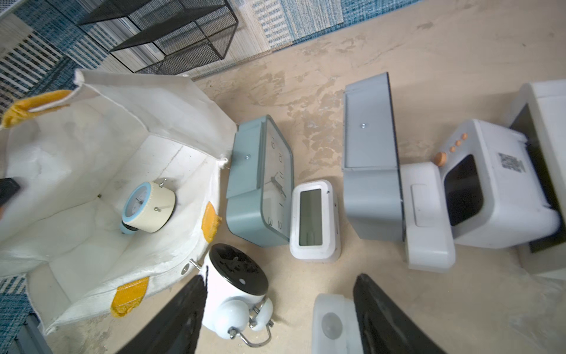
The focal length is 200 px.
Quick one: is the small round alarm clock under 20 cm wide?
Yes
For this image, determine the depth of the bag.
Roughly 29.0 cm
